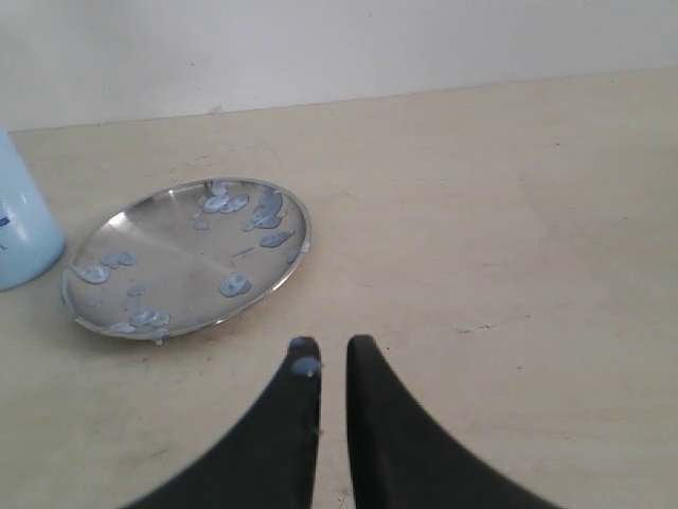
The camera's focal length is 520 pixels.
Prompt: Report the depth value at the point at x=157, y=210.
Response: The point at x=157, y=210 is at a depth of 18.8 inches.

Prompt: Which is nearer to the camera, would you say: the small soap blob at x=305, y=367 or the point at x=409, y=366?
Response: Of the small soap blob at x=305, y=367 and the point at x=409, y=366, the lower depth value goes to the small soap blob at x=305, y=367.

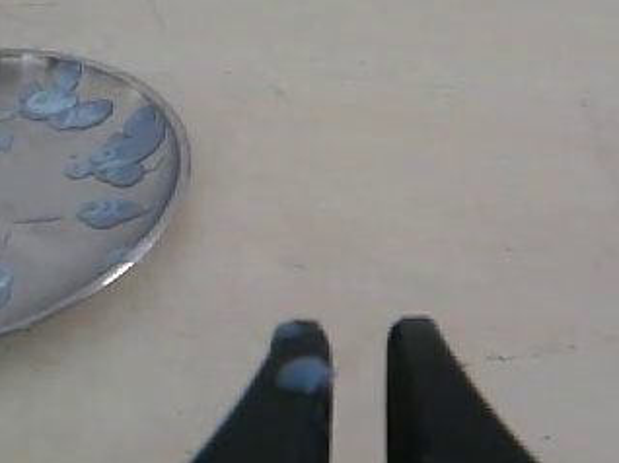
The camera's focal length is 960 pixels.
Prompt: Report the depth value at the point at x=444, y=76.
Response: The point at x=444, y=76 is at a depth of 19.1 inches.

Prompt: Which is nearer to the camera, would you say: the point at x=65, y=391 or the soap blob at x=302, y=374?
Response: Of the point at x=65, y=391 and the soap blob at x=302, y=374, the lower depth value goes to the soap blob at x=302, y=374.

